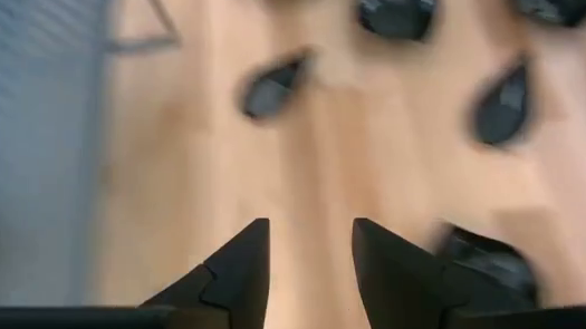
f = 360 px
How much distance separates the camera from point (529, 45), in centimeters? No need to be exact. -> roughly 36 centimeters
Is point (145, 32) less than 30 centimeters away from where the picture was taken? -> no
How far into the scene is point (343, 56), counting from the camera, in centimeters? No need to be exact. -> roughly 38 centimeters
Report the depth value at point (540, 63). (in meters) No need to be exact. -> roughly 0.35 meters
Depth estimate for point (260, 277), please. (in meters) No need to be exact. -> roughly 0.08 meters
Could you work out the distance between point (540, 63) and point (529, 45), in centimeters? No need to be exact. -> roughly 2 centimeters
